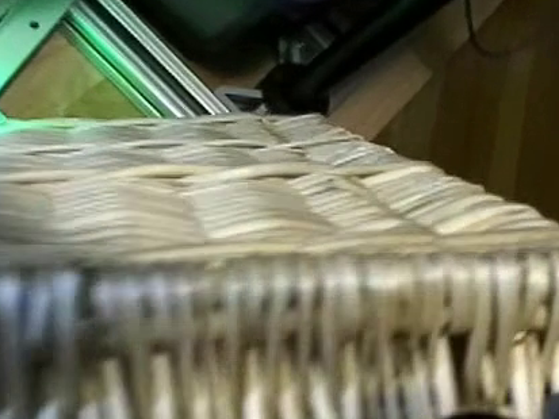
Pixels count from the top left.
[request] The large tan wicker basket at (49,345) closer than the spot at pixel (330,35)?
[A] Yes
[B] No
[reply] [A]
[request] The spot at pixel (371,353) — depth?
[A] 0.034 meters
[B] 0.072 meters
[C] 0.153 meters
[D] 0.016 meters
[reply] [C]
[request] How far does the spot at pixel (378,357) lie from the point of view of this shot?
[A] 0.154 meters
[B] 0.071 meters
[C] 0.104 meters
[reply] [A]
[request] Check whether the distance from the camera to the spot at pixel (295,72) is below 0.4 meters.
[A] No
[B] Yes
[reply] [A]
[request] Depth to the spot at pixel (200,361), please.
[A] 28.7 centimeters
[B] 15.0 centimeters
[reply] [B]
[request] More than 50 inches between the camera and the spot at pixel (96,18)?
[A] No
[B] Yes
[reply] [A]
